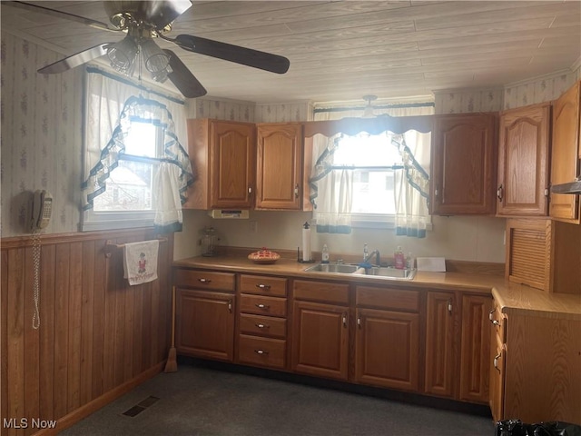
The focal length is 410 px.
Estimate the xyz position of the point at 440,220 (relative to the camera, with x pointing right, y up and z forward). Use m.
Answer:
(1.25, -0.02, 3.40)

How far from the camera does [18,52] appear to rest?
2230 millimetres

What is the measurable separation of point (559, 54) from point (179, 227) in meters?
2.93

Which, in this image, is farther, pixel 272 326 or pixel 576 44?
pixel 272 326

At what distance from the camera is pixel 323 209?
144 inches

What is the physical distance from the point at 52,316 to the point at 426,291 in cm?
242

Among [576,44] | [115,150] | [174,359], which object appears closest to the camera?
[576,44]

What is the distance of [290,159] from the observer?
353cm

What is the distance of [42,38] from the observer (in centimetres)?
234

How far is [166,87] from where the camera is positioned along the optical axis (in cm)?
338

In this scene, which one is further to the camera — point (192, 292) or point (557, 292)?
point (192, 292)

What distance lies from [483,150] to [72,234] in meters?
2.89

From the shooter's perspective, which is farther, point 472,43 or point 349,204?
point 349,204

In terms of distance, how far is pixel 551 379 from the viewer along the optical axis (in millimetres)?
2188

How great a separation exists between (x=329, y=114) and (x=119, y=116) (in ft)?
5.92

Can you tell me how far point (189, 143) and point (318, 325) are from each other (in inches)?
74.6

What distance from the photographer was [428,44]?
7.73 ft

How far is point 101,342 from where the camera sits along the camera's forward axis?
2.84 m

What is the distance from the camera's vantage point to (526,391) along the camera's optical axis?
2.23 meters

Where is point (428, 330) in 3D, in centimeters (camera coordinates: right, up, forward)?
(97, -79, 287)

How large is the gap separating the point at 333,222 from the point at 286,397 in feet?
4.83

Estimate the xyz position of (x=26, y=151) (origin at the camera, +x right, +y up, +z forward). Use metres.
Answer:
(-1.48, 0.37, 2.29)

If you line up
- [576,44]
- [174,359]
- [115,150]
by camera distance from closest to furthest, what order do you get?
[576,44]
[115,150]
[174,359]
